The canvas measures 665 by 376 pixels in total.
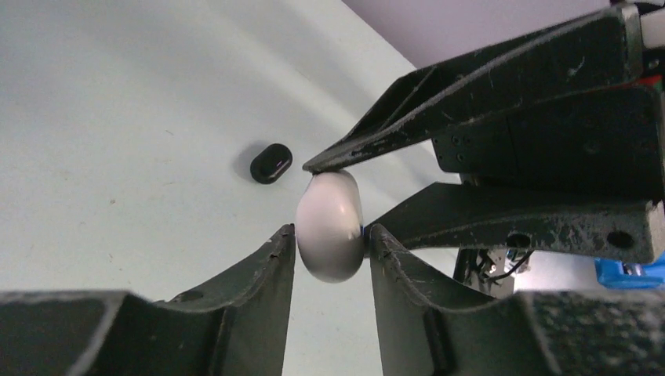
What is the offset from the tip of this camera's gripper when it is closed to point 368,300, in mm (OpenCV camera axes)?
(48, 134, 310)

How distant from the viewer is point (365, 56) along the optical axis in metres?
0.658

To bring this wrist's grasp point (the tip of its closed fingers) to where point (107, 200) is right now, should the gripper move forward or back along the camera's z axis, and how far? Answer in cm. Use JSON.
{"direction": "forward", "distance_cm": 19.8}

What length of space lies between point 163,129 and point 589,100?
0.415m

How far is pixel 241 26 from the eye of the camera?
20.78 inches

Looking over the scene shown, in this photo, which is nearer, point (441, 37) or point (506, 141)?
point (506, 141)

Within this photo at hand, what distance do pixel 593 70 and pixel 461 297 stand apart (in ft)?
0.273

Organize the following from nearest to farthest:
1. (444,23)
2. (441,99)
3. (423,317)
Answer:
(423,317)
(441,99)
(444,23)

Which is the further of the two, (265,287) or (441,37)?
(441,37)

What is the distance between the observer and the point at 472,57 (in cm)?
14.5

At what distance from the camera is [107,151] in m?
0.365

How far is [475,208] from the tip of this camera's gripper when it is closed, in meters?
0.065

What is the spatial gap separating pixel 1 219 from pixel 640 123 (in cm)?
44.6

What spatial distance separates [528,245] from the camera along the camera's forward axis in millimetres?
137

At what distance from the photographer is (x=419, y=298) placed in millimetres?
69

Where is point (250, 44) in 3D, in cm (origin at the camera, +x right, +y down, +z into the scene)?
(-13.2, -22.5, 52.4)

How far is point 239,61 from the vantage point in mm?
500

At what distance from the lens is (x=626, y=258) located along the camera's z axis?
118mm

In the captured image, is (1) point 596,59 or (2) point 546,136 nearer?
(1) point 596,59

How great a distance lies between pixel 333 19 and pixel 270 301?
26.19 inches

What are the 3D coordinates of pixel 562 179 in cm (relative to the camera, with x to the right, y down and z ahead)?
(9.3, -0.4, 13.7)

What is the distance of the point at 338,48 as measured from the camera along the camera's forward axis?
624 mm

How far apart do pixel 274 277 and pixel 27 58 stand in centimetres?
44.2

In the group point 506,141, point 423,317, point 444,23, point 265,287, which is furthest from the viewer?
point 444,23

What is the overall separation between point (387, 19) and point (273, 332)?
771 millimetres

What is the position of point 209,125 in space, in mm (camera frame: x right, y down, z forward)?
(-163, -82, 438)

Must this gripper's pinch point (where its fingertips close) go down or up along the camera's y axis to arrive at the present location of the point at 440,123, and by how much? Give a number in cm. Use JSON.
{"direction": "up", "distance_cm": 4.4}
